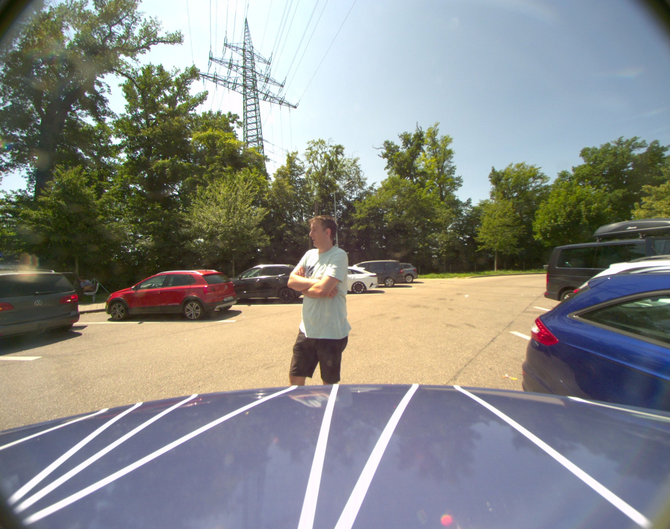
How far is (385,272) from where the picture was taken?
14644 millimetres

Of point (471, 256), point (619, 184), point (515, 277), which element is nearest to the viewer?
point (515, 277)

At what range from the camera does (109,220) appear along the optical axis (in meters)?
12.8

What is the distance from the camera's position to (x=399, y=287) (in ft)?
50.6

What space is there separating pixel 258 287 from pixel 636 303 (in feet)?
31.4

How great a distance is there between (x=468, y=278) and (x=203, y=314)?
20.5 metres

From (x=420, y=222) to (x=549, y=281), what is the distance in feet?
69.3

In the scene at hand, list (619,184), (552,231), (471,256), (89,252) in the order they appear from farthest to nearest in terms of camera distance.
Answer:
(619,184) > (471,256) > (552,231) > (89,252)

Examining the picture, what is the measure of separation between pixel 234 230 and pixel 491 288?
1628 centimetres

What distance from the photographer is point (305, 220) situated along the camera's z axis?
2922 cm

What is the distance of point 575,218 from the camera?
23.6 metres

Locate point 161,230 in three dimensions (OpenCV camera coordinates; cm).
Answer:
(-1510, -320, 2030)

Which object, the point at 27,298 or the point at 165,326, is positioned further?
the point at 165,326

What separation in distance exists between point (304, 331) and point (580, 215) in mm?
33657

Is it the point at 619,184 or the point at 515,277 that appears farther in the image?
the point at 619,184

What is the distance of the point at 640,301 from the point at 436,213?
29.6 meters

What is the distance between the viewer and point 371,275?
474 inches

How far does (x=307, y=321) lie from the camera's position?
5.78ft

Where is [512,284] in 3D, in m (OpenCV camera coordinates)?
(11.83, 1.13, 15.82)

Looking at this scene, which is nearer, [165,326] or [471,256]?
[165,326]

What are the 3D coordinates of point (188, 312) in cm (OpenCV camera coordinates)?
(-428, 132, 680)

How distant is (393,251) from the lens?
91.8ft

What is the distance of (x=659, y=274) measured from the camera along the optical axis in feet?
9.99
